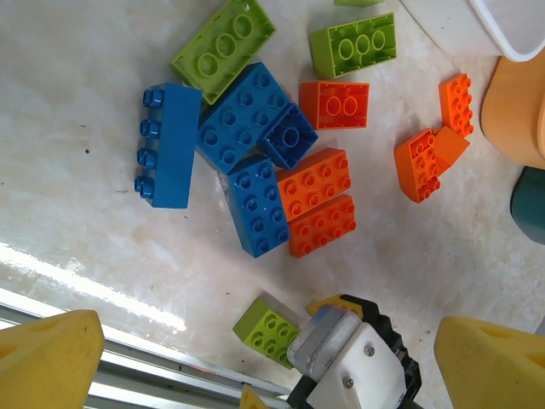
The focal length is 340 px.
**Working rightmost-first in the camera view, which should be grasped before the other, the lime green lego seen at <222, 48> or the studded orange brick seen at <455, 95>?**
The studded orange brick

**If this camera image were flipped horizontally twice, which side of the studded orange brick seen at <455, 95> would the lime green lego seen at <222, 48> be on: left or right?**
Left

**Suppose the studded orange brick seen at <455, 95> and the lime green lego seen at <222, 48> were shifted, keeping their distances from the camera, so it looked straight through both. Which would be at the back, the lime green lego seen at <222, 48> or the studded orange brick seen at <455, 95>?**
The studded orange brick

